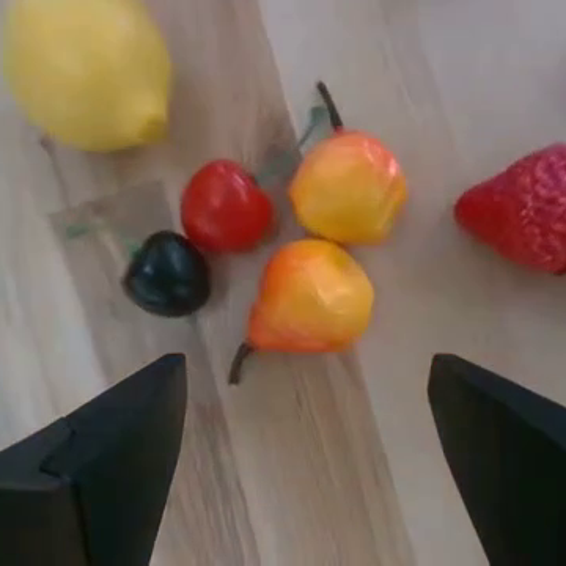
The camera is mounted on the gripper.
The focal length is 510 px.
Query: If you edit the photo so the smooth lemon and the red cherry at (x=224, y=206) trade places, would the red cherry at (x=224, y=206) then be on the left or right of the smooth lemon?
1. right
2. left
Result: 2. left
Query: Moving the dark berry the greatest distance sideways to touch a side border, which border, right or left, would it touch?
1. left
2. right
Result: 2. right
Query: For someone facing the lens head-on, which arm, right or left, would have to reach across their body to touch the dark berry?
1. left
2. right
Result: 1. left
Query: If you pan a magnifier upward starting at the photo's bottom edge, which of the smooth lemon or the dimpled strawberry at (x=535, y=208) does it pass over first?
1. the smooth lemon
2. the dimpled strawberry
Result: 2. the dimpled strawberry
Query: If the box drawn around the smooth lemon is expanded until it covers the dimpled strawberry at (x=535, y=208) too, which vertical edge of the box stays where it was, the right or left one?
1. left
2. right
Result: 1. left
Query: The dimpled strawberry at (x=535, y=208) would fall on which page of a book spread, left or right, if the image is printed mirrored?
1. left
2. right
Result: 1. left
